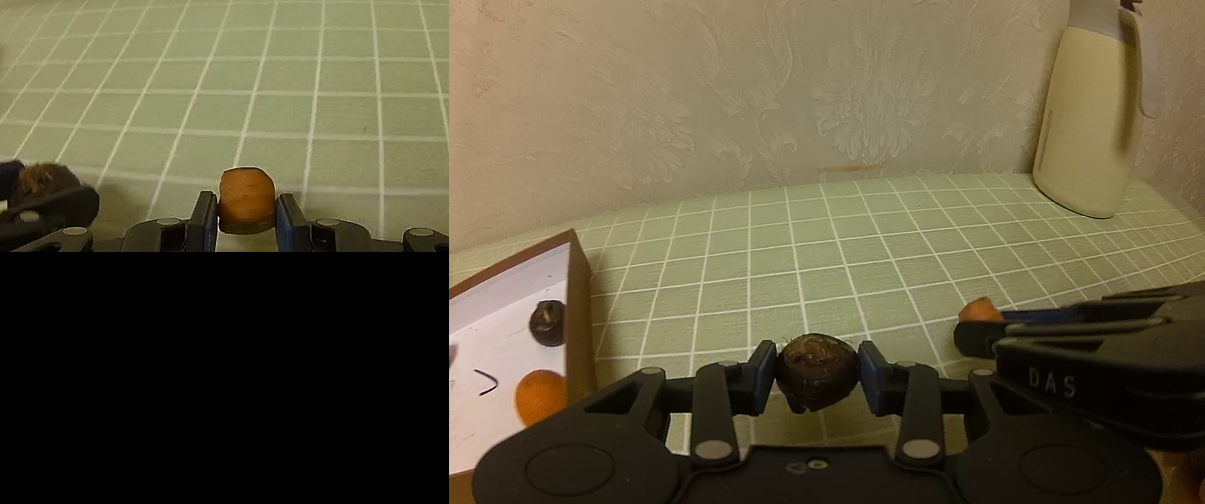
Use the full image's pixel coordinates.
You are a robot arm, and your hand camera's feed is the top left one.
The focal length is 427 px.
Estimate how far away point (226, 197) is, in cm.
13.9
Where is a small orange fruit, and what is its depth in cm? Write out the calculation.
Location: (246, 201)
Endpoints: (247, 167), (247, 235)
Size in pixels = 235 - 167 = 68 px
Real size ~ 2.3 cm
Depth = focal length * real size / size in pixels = 427 * 2.3 / 68 = 14.4 cm
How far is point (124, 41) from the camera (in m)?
0.33
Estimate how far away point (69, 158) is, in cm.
24.0
